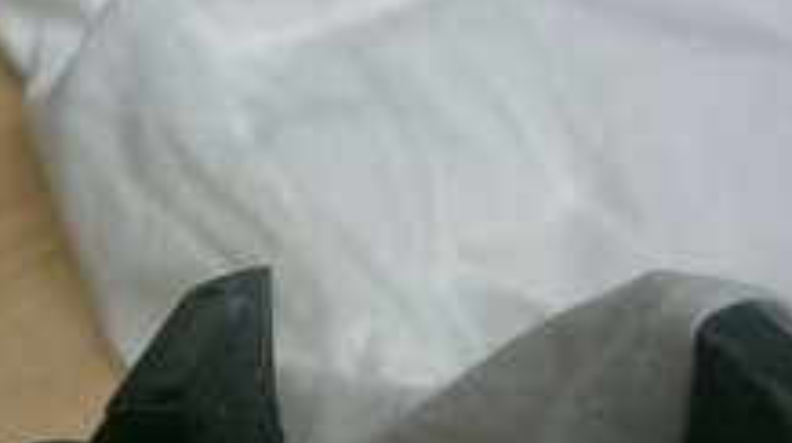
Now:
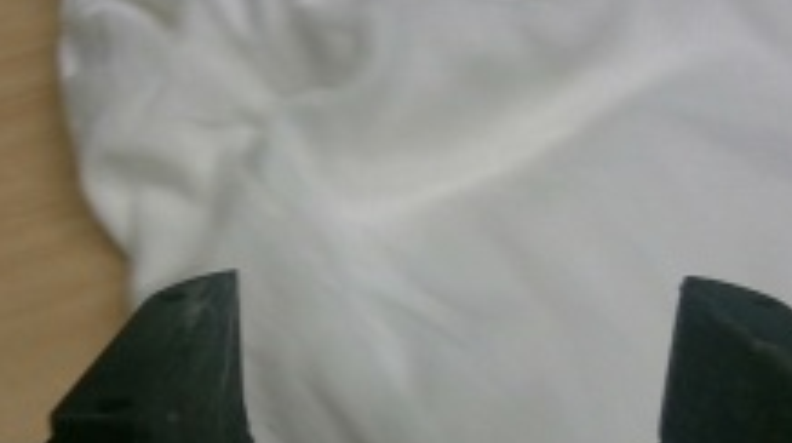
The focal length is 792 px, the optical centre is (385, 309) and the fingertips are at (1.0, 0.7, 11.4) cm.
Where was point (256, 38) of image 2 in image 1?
out of view
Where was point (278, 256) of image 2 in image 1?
[159, 74]
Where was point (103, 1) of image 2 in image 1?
out of view
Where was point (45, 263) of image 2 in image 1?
out of view
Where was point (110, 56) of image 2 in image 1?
out of view
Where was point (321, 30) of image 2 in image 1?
out of view
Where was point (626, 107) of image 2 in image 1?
out of view
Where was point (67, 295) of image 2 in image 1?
out of view
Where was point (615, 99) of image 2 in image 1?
out of view
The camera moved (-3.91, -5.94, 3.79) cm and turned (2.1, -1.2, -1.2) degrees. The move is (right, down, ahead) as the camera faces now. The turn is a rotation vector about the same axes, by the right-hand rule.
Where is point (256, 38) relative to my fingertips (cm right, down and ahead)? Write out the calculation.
In image 1: out of view, so can't triangulate
Estimated depth ≈ 30.9 cm
Right of the camera = (x - centre x) × depth / focal length = (256 - 385) × 30.9 / 792 = -5.0 cm
Down from the camera = (y - centre y) × depth / focal length = (38 - 309) × 30.9 / 792 = -10.6 cm
Offset = (right, down, depth) - fingertips = (-5.0, -10.6, 30.9) - (1.0, 0.7, 11.4) = (-6.0, -11.3, 19.5) cm
Is that point where the fingertips would close? no
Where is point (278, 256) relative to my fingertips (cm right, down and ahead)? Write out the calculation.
In image 1: (159, 74)
Lens distortion: small
Without the rotation = (159, 74) rotated by (-2.1, 1.2, 1.2) degrees = (184, 102)
Shift in y = 102 - 256 = -154 px
Pixels from centre = 102 - 309 = -207 px
Depth = (focal length × move down - pixels from centre × move ahead) / shift = (792 × (-5.94) - (-207) × 3.79) / (-154) = (-4704.48 - (-784.53)) / (-154) = -3919.95 / (-154) = 25.5 cm
Right of the camera = (x - centre x) × depth / focal length = (278 - 385) × 25.5 / 792 = -3.4 cm
Down from the camera = (y - centre y) × depth / focal length = (256 - 309) × 25.5 / 792 = -1.7 cm
Offset = (right, down, depth) - fingertips = (-3.4, -1.7, 25.5) - (1.0, 0.7, 11.4) = (-4.4, -2.4, 14.1) cm
Is that point where the fingertips would close? no
